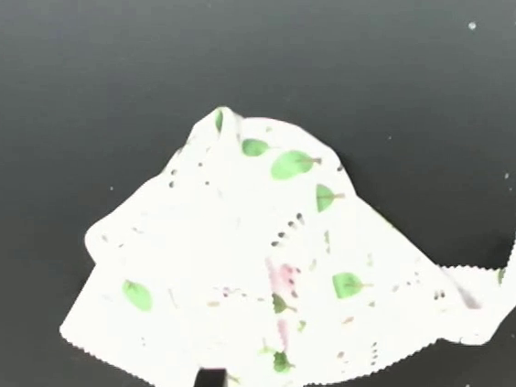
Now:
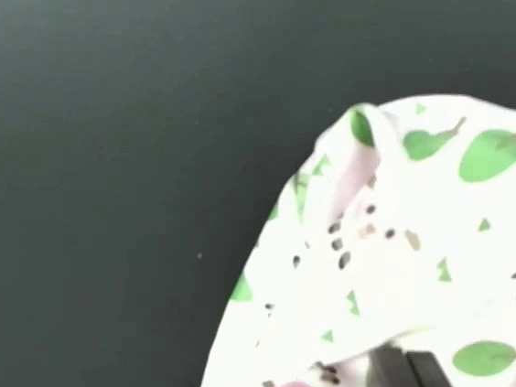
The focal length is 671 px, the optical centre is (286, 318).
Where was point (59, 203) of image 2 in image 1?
[22, 115]
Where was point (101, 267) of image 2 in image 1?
[38, 169]
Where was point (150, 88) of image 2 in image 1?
[104, 56]
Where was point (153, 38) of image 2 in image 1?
[114, 24]
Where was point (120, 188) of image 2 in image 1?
[66, 117]
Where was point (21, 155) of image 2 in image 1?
[7, 74]
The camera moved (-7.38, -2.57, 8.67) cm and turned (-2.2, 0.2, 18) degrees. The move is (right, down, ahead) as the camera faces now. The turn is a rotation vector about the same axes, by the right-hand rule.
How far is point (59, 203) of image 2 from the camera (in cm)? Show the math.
In image 1: (22, 115)
Lens distortion: small
With the camera's turn undone = (22, 115) rotated by (2.2, -0.2, -18) degrees = (-38, 180)
Disparity in x = -38 - 59 = -97 px
Pixels from centre = -38 - 286 = -324 px
Depth = (focal length * move right - pixels from centre * move ahead) / disparity = (671 * (-7.38) - (-324) * 8.67) / (-97) = (-4951.98 - (-2809.08)) / (-97) = -2142.9 / (-97) = 22.1 cm
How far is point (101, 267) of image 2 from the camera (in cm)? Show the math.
In image 1: (38, 169)
Lens distortion: small
With the camera's turn undone = (38, 169) rotated by (2.2, -0.2, -18) degrees = (-5, 227)
Disparity in x = -5 - 101 = -106 px
Pixels from centre = -5 - 286 = -291 px
Depth = (focal length * move right - pixels from centre * move ahead) / disparity = (671 * (-7.38) - (-291) * 8.67) / (-106) = (-4951.98 - (-2522.97)) / (-106) = -2429.01 / (-106) = 22.9 cm
